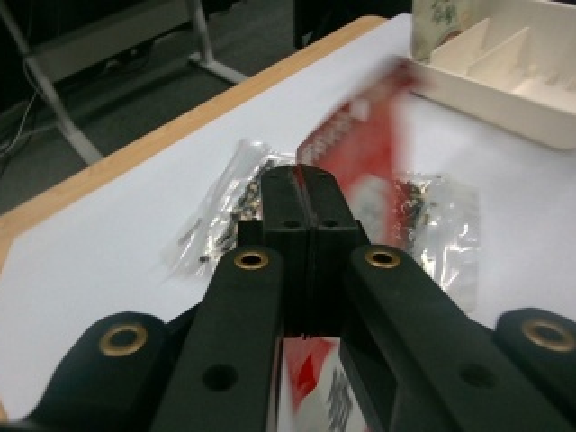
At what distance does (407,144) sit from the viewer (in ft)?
1.532

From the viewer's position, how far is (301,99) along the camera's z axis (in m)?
0.548

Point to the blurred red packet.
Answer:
(371, 135)

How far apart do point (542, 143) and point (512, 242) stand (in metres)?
0.152

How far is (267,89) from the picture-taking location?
598mm

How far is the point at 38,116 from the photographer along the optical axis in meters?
1.797

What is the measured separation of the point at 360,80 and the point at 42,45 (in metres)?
1.480

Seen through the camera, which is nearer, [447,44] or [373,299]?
[373,299]

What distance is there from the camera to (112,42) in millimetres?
1640

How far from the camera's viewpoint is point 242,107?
0.544 m

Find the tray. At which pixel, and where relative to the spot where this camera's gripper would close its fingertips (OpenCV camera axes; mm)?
[537, 85], offset (324, -166, 413)

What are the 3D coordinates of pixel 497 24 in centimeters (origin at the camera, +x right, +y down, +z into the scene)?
(27.7, -25.4, 52.8)

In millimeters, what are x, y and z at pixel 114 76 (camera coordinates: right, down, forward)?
(-933, -749, 2046)

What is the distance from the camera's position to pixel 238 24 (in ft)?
7.689

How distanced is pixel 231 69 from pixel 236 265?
2.015 metres

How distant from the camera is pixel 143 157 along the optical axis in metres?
0.505

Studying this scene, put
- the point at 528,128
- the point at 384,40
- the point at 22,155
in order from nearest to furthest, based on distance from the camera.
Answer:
the point at 528,128, the point at 384,40, the point at 22,155

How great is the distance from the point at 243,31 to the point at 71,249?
7.166 feet

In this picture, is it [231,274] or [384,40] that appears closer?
[231,274]
